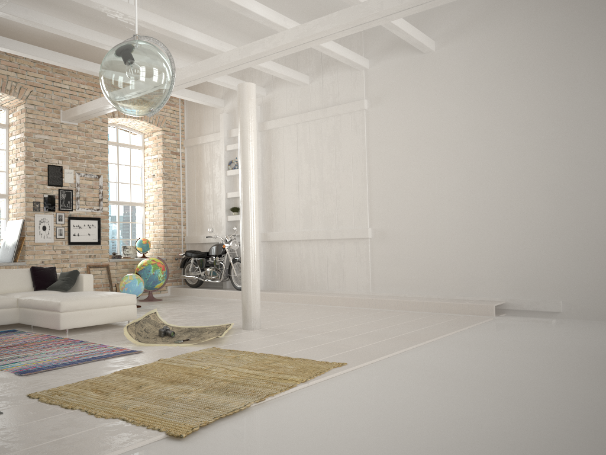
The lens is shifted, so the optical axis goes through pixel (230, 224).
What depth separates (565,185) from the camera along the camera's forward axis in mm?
7180

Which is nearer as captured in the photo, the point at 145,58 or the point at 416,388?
the point at 145,58

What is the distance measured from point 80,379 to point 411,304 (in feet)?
18.0

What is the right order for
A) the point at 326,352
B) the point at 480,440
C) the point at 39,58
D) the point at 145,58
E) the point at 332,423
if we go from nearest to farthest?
1. the point at 480,440
2. the point at 332,423
3. the point at 145,58
4. the point at 326,352
5. the point at 39,58

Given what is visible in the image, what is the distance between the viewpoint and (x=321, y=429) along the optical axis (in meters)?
2.98

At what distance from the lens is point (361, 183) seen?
9.24 metres

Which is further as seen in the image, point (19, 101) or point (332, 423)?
point (19, 101)

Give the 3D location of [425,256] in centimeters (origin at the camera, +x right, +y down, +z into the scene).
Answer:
(313, 51, 845)

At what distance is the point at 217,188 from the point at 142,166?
1.94m

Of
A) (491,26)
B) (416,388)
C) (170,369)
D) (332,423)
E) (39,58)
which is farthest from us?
(39,58)

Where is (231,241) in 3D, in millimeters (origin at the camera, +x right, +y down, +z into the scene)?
(16, 335, 10643)

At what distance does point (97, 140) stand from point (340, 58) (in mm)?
4950

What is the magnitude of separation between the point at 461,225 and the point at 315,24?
397 cm

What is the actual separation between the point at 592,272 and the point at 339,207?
3.91 m

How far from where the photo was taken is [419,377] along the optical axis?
13.5 ft

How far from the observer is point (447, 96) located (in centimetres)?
828

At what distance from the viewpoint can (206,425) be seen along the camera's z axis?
3046mm

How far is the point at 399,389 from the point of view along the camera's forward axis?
3.78 metres

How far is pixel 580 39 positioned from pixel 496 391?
5751mm

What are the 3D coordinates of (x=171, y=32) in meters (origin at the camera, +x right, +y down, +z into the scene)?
(-0.83, -2.73, 7.52)

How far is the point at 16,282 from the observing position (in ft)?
25.5

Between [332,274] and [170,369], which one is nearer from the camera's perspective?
[170,369]

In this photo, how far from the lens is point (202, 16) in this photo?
854cm
